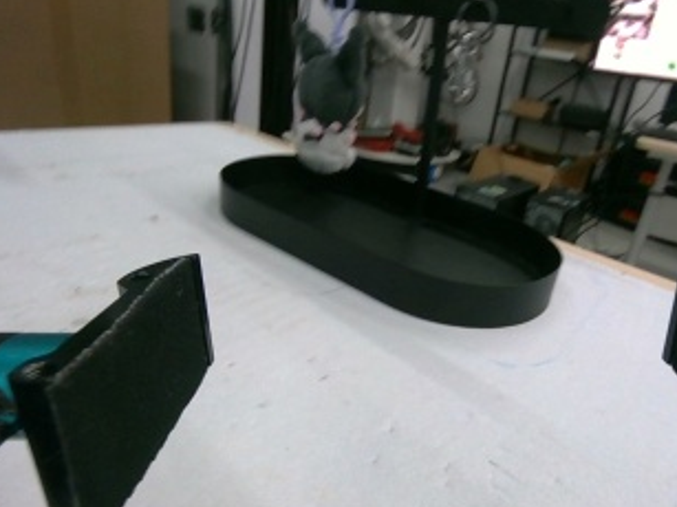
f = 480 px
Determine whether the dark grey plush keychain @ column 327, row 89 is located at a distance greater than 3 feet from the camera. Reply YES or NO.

NO

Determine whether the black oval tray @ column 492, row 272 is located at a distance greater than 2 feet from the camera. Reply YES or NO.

NO

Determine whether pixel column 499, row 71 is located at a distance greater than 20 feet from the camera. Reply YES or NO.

NO

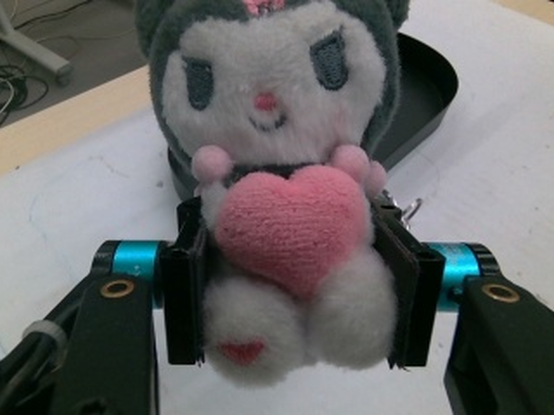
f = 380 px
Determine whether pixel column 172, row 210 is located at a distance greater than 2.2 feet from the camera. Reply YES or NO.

NO

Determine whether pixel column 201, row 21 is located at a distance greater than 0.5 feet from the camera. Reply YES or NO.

NO

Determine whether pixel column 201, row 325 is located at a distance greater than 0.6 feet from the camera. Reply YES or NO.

NO

